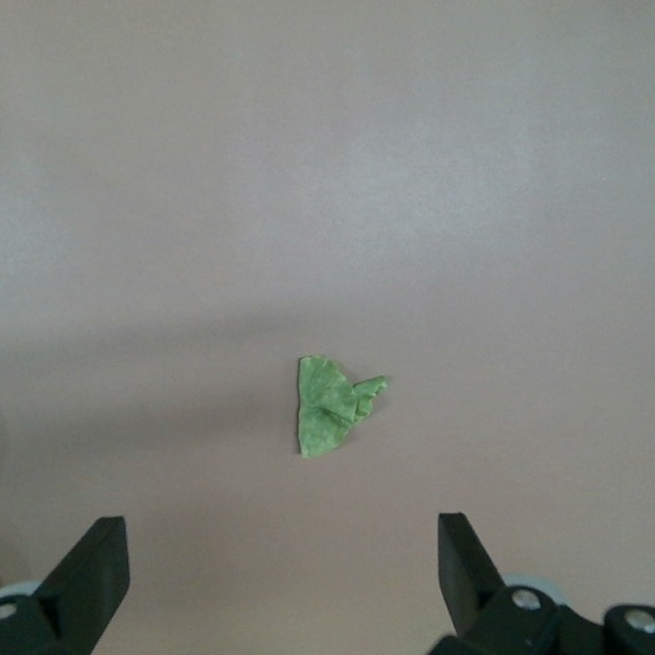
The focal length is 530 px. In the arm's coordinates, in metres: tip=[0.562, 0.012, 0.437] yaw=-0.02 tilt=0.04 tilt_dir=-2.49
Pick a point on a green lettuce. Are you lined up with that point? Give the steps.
Green lettuce: pixel (330, 404)
Going straight down, the gripper lands at: (317, 328)
Offset right in the picture ≈ 0.015 m
Offset up in the picture ≈ -0.087 m
Picture right, in the arm's axes = (cos(yaw), sin(yaw)) = (cos(-0.02), sin(-0.02)) = (1.000, -0.020)
Picture up, in the arm's axes = (-sin(yaw), cos(yaw)) = (0.020, 1.000)
Move = offset right × picture right + offset up × picture up = 0.015 × (1.000, -0.020) + (-0.087) × (0.020, 1.000) = (0.013, -0.087) m
Goal = tip + move = (0.562, 0.012) + (0.013, -0.087) = (0.575, -0.075) m
Length of the move = √(0.013² + (-0.087)²) = 0.088 m
Lined up (within 0.02 m)? 0.088 ≥ 0.02, so no
